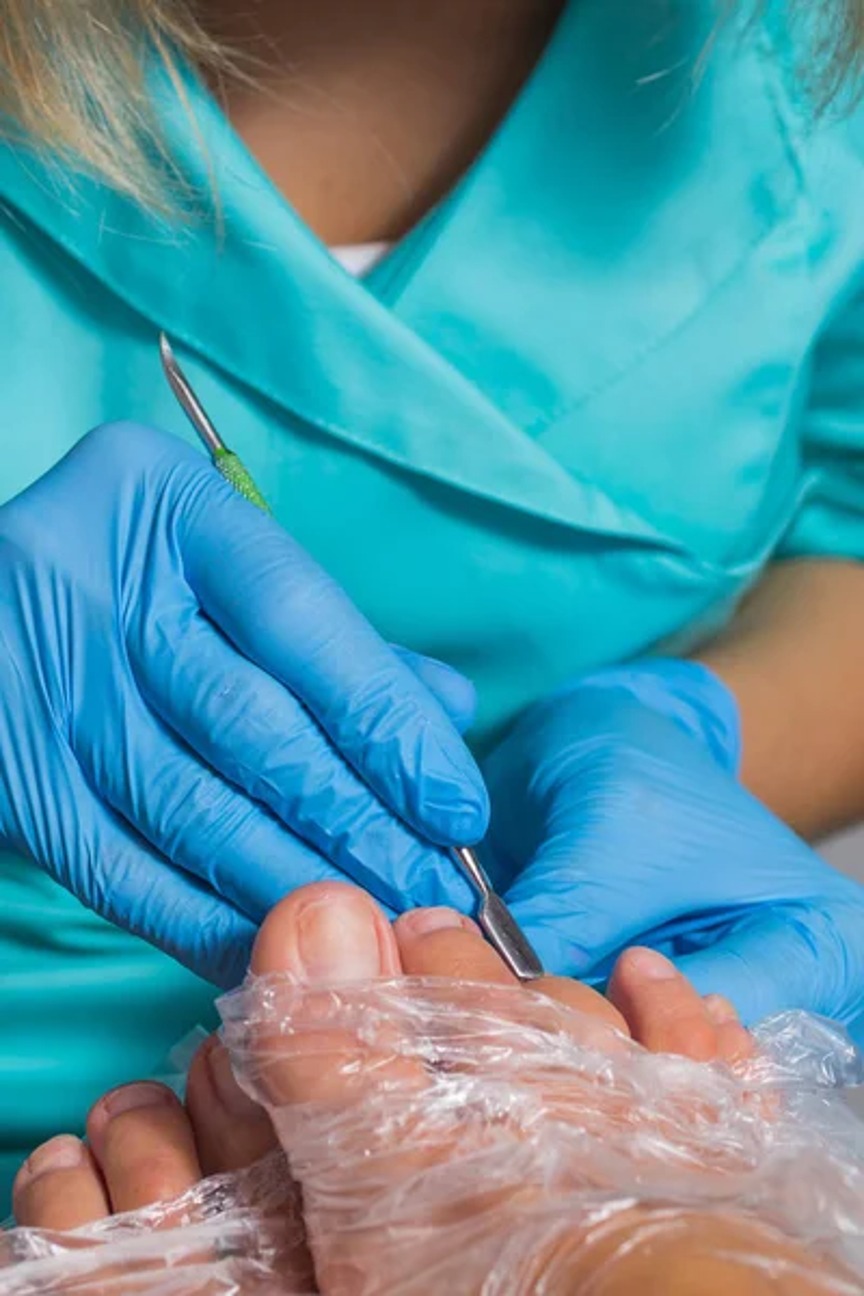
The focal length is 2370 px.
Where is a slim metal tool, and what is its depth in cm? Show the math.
Position in the image: (465, 858)
Opposite edges: (160, 333), (530, 975)
Apparent size = √((530 - 160)² + (975 - 333)²) = 741 px
Real size ≈ 13.3 cm
Depth = focal length · real size / apparent size = 2370 · 13.3 / 741 = 42.5 cm
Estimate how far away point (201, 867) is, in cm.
42.3
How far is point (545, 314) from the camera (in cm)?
52.6
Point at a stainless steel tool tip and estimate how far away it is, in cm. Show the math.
Position in the image: (500, 921)
Opposite edges: (459, 847), (532, 979)
Apparent size = √((532 - 459)² + (979 - 847)²) = 151 px
Real size ≈ 2.7 cm
Depth = focal length · real size / apparent size = 2370 · 2.7 / 151 = 42.4 cm
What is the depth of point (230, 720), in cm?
42.2
